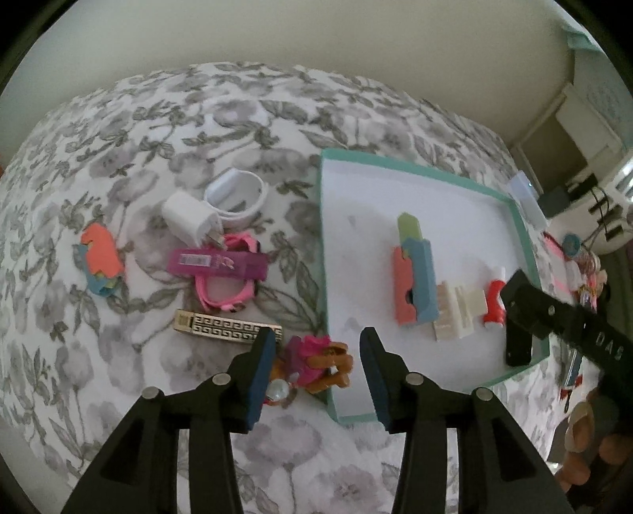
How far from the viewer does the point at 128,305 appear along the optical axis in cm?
16.2

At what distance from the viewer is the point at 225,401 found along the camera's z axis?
0.070 metres

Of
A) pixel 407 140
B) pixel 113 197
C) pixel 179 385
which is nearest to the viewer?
pixel 179 385

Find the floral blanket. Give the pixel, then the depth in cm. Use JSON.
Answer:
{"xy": [139, 158], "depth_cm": 21.1}

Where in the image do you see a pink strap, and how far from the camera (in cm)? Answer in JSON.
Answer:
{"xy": [222, 293], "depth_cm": 18.2}

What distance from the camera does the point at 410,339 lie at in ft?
0.635

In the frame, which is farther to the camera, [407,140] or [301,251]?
[407,140]

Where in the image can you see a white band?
(239, 194)

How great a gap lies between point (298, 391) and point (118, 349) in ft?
0.517

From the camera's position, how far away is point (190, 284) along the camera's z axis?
0.591 feet

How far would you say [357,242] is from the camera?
21.5 cm

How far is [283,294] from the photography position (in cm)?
19.2

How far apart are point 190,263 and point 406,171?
23.0cm

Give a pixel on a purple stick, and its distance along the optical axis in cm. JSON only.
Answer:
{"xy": [218, 263], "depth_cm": 16.3}

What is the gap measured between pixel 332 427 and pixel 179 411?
138 mm

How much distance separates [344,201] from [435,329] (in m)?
0.147

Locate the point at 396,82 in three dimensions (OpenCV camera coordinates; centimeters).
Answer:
(15.7, -36.6, 34.6)

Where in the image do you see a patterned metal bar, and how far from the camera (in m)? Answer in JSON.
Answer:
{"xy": [228, 326], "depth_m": 0.157}

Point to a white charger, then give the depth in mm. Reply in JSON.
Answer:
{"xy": [192, 218], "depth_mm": 156}

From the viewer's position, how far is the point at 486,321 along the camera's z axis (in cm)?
20.6

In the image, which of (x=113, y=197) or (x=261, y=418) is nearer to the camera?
(x=261, y=418)

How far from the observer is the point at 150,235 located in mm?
186

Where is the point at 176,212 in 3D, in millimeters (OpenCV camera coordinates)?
(-103, -44, 156)
